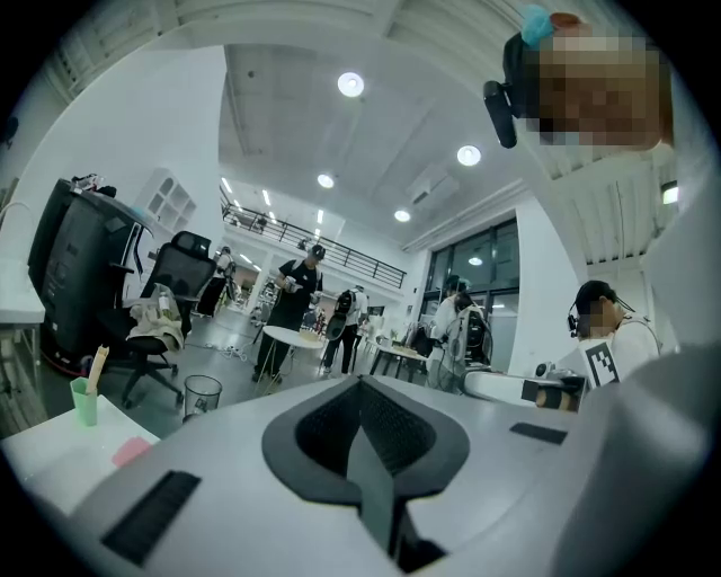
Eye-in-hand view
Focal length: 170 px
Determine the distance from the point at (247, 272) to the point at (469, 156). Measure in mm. Roughly 8431mm.
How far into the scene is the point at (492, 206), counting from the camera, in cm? Roughly 375.9cm.
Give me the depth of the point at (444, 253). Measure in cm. I'd say 592.5cm.
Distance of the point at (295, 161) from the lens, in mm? The point at (295, 161) sits about 4755mm away.
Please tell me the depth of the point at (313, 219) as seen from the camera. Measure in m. Close to 6.848m.
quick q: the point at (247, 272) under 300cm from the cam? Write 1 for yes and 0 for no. 0
